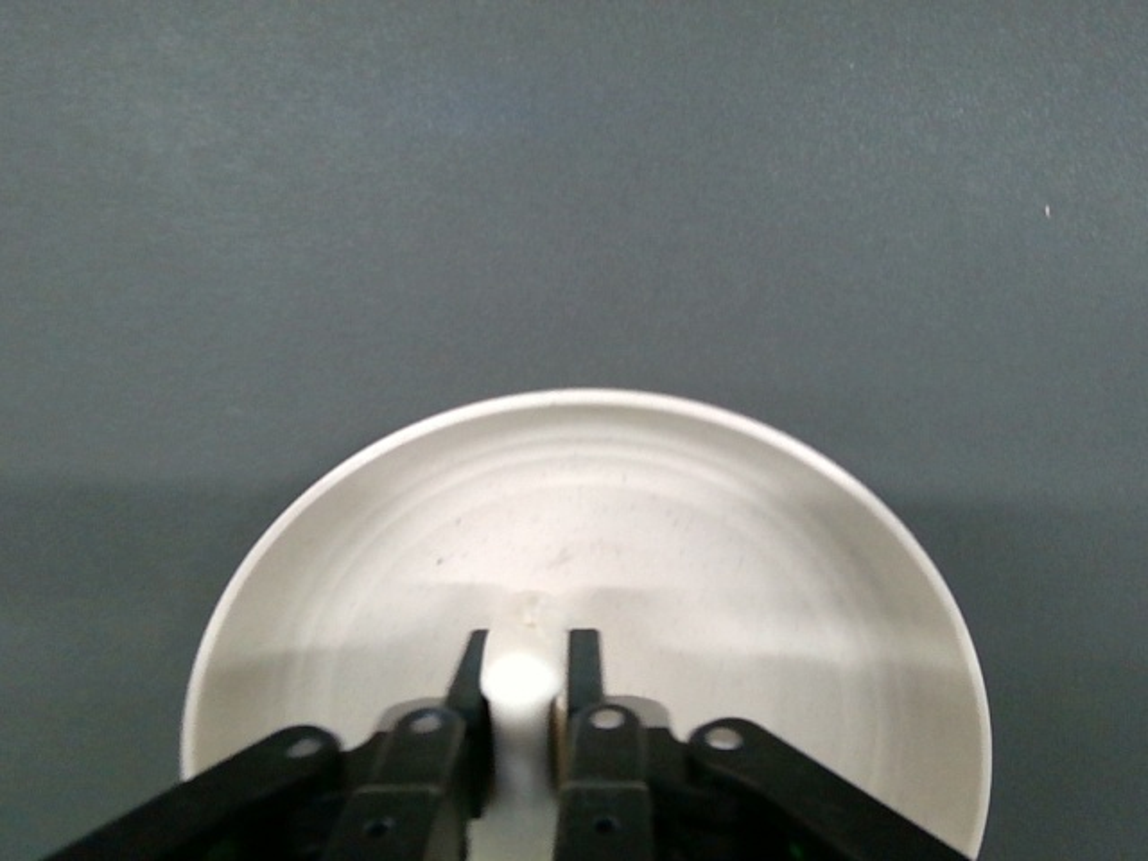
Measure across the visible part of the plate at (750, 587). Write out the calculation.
Real size ≈ 17.9 cm
Opposite edges: (240, 566), (969, 640)
Size in pixels = √((969 − 240)² + (640 − 566)²) = 733 px
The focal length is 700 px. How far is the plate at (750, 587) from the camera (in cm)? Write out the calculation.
Depth = focal length × real size / size in pixels = 700 × 17.9 / 733 = 17.1 cm
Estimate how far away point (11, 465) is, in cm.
18.7
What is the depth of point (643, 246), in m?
0.177
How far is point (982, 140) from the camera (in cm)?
17.2
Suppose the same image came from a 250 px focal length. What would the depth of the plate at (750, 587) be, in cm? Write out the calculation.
Depth = focal length × real size / size in pixels = 250 × 17.9 / 733 = 6.1 cm
